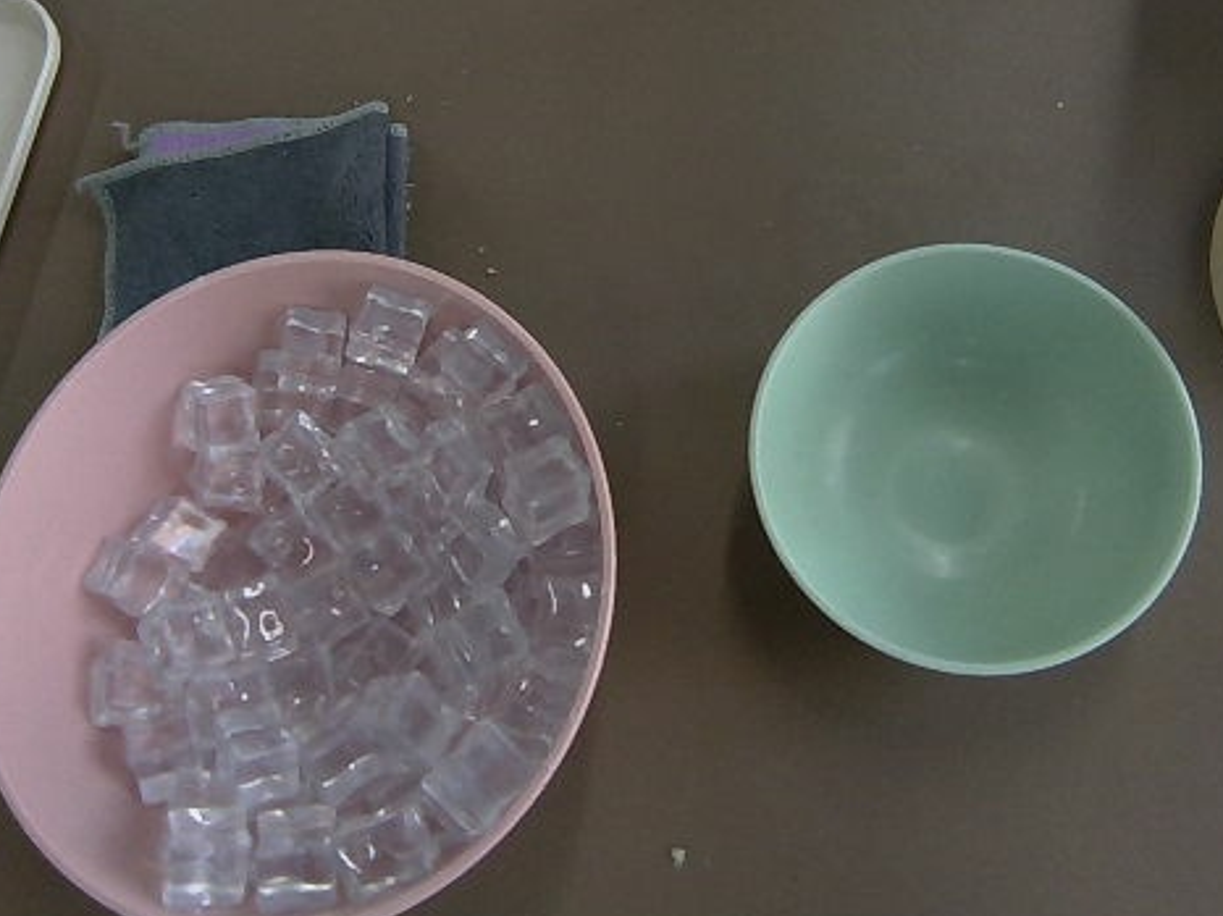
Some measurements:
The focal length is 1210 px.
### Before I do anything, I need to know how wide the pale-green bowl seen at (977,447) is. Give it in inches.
5.2 inches

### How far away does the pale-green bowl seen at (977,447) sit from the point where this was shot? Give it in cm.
41.8 centimeters

